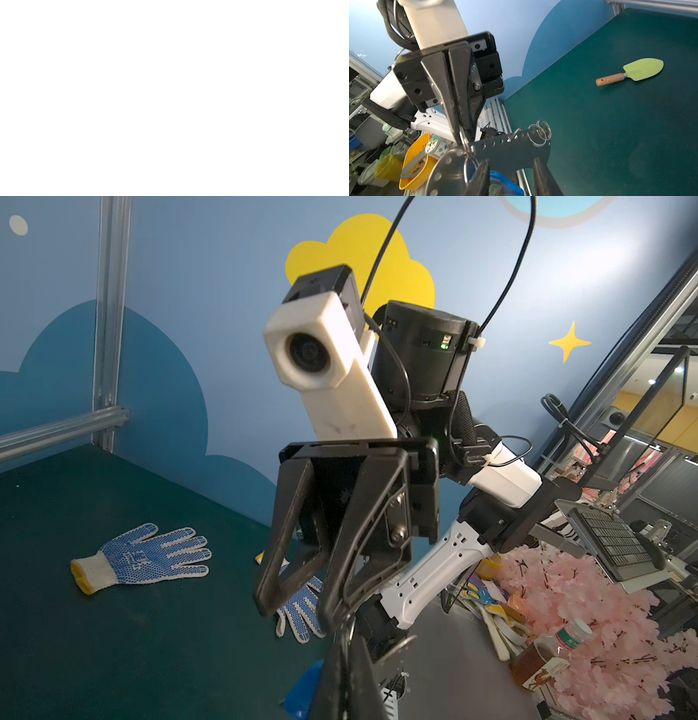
- You're trying to reach the keys at 469,150. Move left or right?
= left
